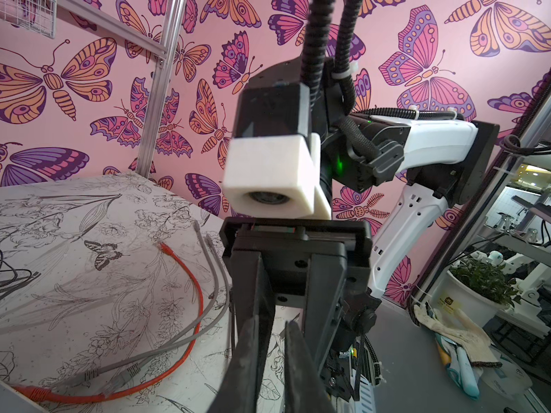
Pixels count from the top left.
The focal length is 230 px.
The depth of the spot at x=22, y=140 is 51.1 cm.
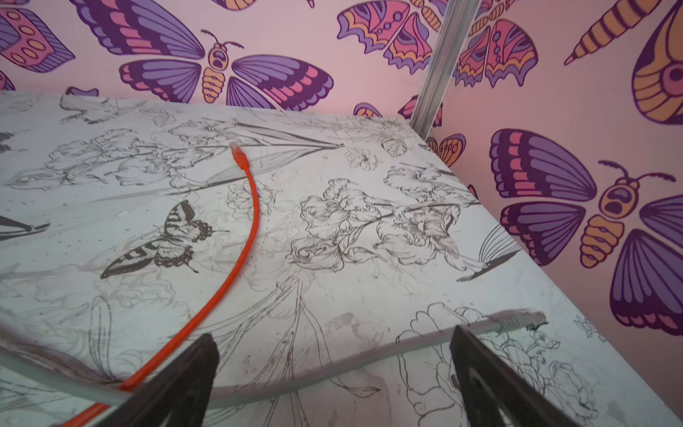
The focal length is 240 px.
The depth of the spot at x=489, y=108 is 38.0 cm.
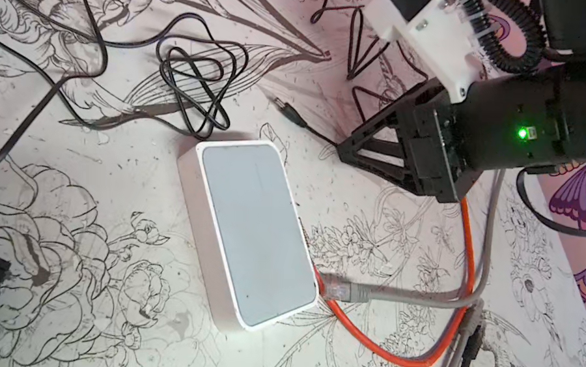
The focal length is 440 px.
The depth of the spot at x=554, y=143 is 28.1 cm.
